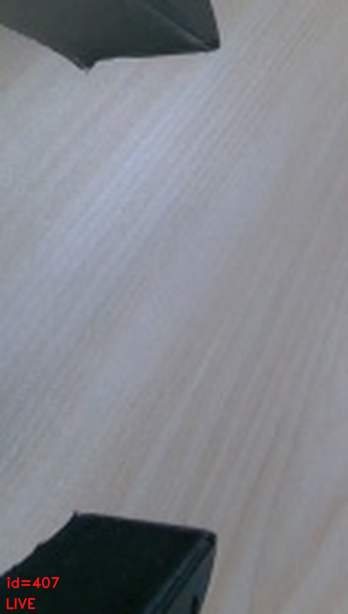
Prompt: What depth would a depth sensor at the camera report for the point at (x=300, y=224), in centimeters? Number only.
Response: 20.1

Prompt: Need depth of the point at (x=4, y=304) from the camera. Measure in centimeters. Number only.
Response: 15.1

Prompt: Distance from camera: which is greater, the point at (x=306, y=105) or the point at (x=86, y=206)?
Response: point at (x=306, y=105)

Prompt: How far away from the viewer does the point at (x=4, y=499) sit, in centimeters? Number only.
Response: 14.8

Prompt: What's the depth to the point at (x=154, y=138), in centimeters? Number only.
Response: 17.6

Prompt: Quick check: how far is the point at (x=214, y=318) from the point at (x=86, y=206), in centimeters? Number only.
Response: 4.6

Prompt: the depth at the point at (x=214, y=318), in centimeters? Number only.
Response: 18.1

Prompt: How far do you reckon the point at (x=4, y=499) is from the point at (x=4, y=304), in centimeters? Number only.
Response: 4.1

